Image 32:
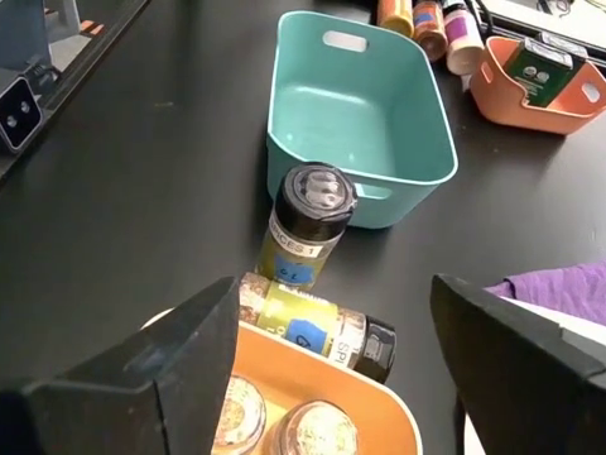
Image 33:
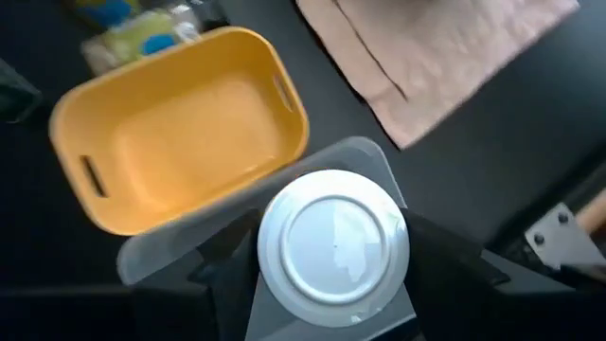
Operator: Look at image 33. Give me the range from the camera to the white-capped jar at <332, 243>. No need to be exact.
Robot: About 9 cm.
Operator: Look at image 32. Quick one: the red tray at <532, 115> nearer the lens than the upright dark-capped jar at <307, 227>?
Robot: Nope.
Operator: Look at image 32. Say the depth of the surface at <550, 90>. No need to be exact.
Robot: About 46 cm.
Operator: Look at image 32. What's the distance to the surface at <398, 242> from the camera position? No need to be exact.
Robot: About 36 cm.
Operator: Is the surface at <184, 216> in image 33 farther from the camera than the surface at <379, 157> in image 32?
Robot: Nope.
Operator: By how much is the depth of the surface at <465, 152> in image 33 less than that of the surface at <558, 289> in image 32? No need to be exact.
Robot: 8 cm.
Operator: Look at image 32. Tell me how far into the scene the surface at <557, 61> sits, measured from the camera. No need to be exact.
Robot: About 44 cm.
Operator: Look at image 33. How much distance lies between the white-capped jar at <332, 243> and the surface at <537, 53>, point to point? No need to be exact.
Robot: About 33 cm.
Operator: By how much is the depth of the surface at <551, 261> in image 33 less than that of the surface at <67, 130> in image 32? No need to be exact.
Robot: 13 cm.
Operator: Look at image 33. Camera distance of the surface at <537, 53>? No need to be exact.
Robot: About 30 cm.
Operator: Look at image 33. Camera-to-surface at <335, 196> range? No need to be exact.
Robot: About 9 cm.
